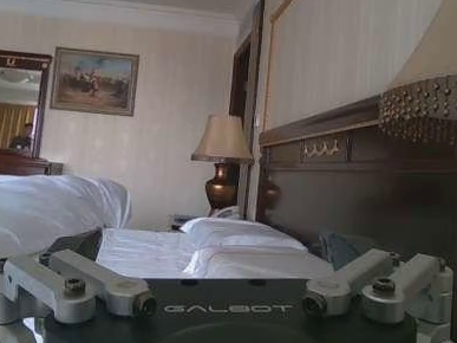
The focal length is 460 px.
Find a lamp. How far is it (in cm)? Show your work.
Position in the image: (222, 146)
Opposite edges: (209, 118), (235, 199)
Apparent size = √((235 - 209)² + (199 - 118)²) = 85 px
Actual size ≈ 56.1 cm
Distance from the camera = focal length · actual size / apparent size = 460 · 56.1 / 85 = 303.6 cm
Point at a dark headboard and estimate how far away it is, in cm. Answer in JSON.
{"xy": [334, 175], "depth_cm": 157.6}
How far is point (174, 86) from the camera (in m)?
4.308
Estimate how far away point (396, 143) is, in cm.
120.0
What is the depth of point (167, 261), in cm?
167.4
